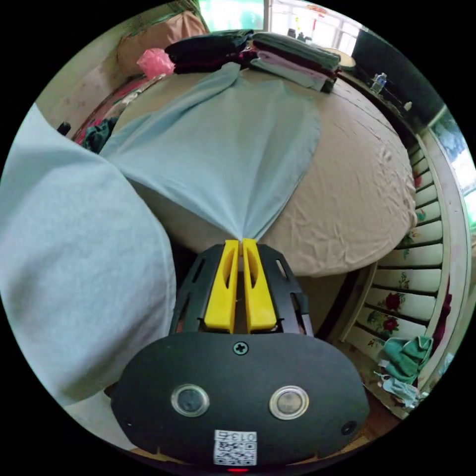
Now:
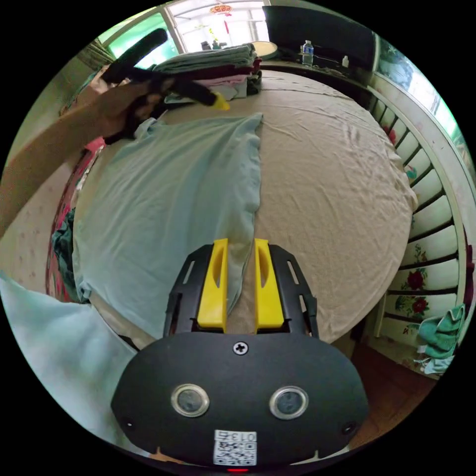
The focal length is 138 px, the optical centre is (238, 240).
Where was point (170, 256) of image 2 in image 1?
[241, 158]
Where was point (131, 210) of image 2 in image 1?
[206, 120]
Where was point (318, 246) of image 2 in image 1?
[345, 198]
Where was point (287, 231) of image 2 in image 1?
[329, 180]
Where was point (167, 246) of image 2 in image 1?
[240, 151]
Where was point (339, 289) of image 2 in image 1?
[353, 232]
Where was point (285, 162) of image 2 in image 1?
[336, 145]
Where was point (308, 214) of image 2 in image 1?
[343, 178]
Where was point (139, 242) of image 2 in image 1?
[210, 142]
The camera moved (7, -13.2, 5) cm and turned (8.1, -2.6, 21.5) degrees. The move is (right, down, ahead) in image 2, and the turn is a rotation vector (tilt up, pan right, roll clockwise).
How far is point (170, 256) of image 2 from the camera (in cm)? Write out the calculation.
Match in image 1: (241, 158)
Lens distortion: too large to triangulate
Estimated depth ≈ 19.4 cm
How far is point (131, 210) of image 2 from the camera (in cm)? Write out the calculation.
Match in image 1: (206, 120)
Lens distortion: too large to triangulate
Estimated depth ≈ 23.2 cm
